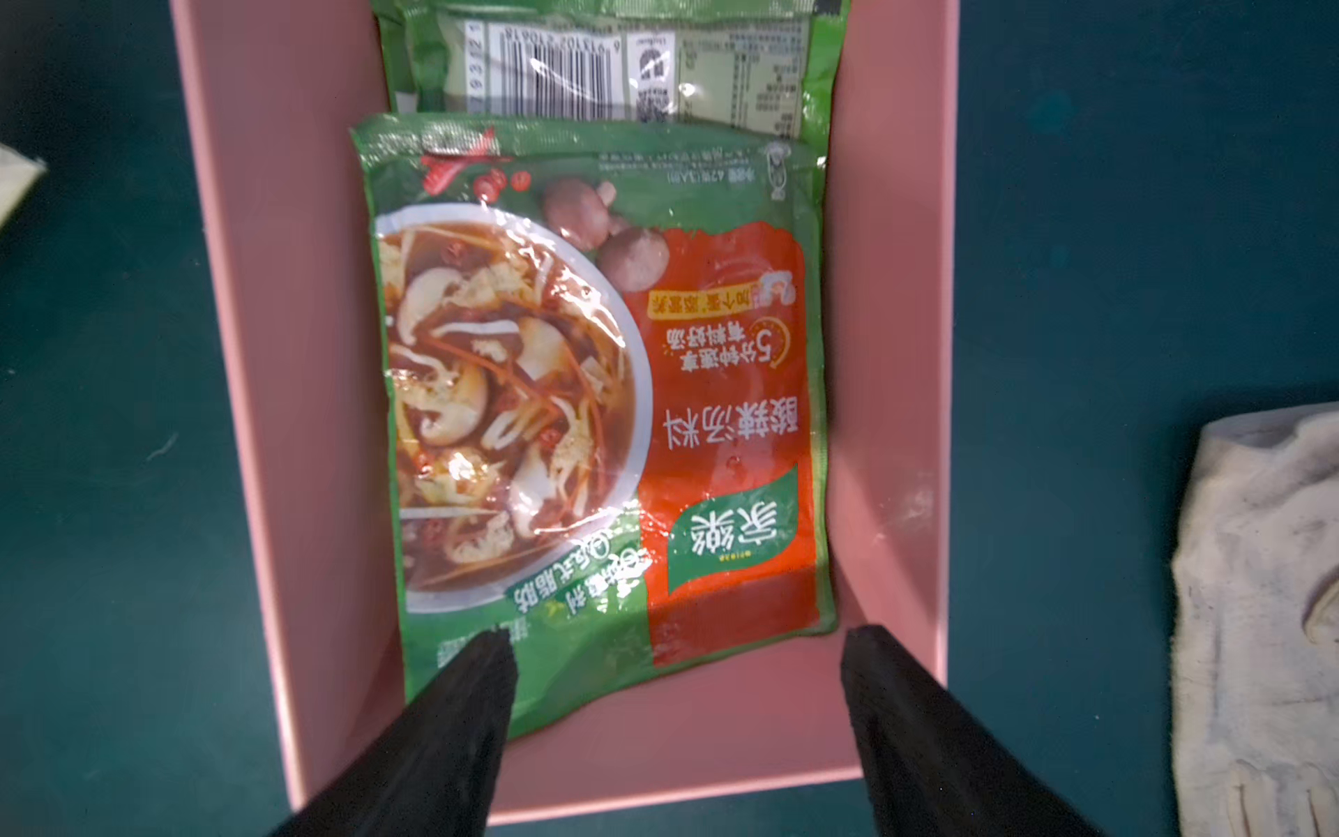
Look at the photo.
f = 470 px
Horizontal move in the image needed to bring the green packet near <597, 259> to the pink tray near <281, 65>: left.
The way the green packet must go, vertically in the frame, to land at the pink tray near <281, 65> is up.
